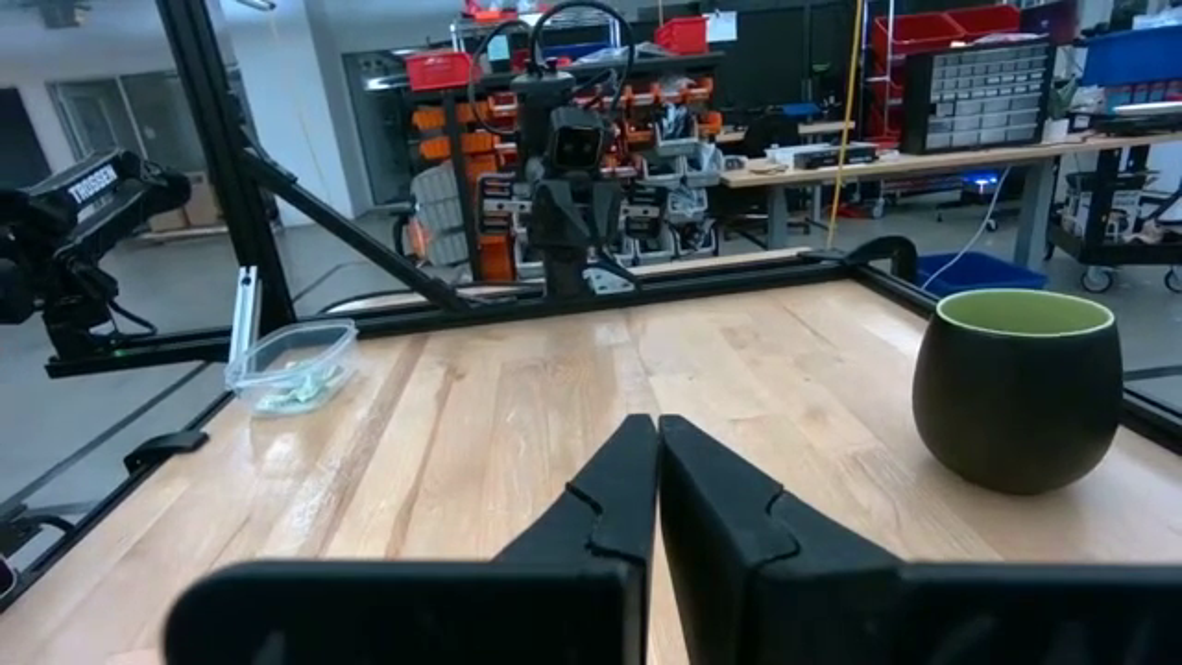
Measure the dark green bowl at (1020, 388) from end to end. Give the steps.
Physical size ≈ 12.3 cm
Opposite edges: (1017, 290), (1017, 492)
Apparent size = 492 − 290 = 202 px
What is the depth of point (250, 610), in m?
0.035
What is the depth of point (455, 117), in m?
2.342
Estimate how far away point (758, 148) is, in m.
3.103
